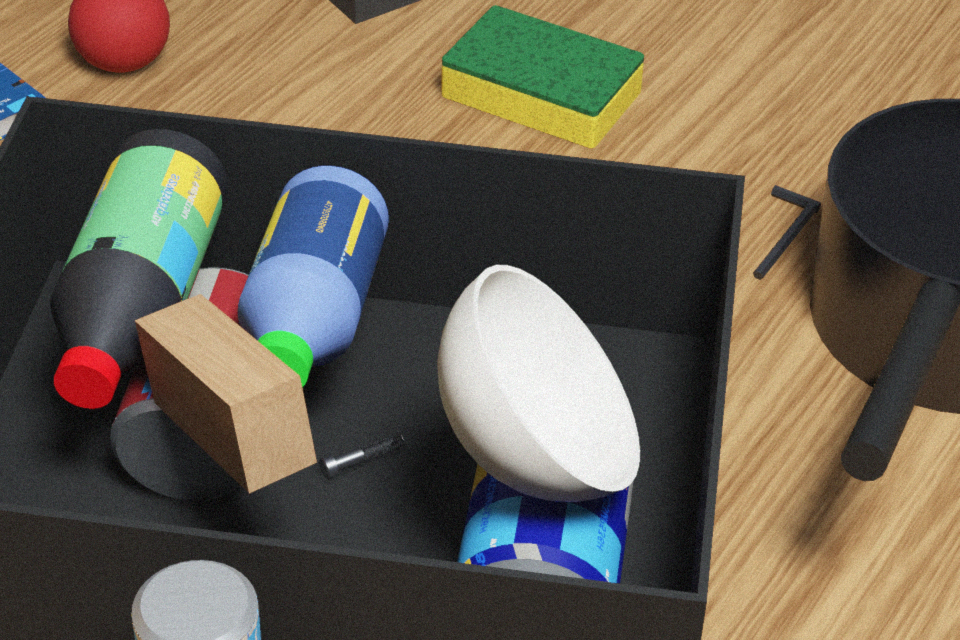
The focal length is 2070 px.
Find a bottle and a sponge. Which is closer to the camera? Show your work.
Bottle: at (133, 257), depth ≈ 104.6 cm
Sponge: at (542, 76), depth ≈ 132.9 cm
Depths: 104.6 < 132.9
Closer: bottle
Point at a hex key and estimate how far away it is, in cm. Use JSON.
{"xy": [791, 231], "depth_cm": 126.1}
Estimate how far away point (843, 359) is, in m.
1.181
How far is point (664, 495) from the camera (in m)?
1.103
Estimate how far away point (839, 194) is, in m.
1.213
